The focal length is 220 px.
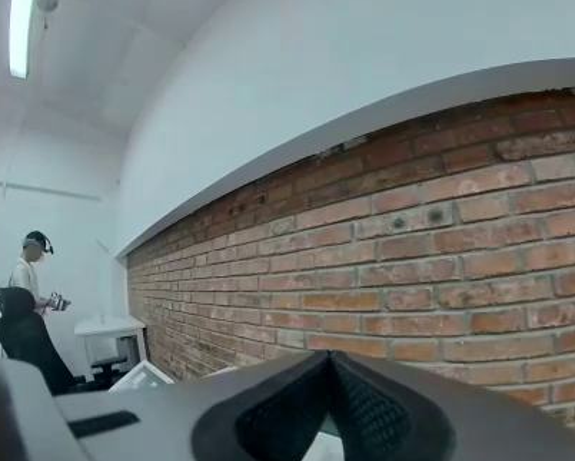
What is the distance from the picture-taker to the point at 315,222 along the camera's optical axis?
612 millimetres

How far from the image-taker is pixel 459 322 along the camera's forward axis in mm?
331

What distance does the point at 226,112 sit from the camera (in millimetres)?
770

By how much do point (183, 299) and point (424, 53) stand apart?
4.604 ft

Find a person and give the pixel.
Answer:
(29,275)

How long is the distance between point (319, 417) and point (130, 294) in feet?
9.334

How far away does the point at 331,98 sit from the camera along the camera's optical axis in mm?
453

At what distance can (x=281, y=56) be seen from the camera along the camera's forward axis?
61.3cm

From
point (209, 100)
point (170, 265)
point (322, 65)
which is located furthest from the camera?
point (170, 265)

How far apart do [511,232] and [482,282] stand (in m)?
0.119

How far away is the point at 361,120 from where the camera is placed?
440 millimetres

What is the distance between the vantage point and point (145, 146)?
172.6 cm

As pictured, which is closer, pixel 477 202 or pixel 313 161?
pixel 477 202

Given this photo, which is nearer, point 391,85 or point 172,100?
point 391,85

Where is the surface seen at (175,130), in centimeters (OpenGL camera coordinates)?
(-65.7, 57.0, -116.8)

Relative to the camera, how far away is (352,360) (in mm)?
88

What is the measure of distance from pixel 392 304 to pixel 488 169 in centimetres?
37.0

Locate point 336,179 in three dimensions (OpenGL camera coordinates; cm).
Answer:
(13.3, 14.2, -58.1)
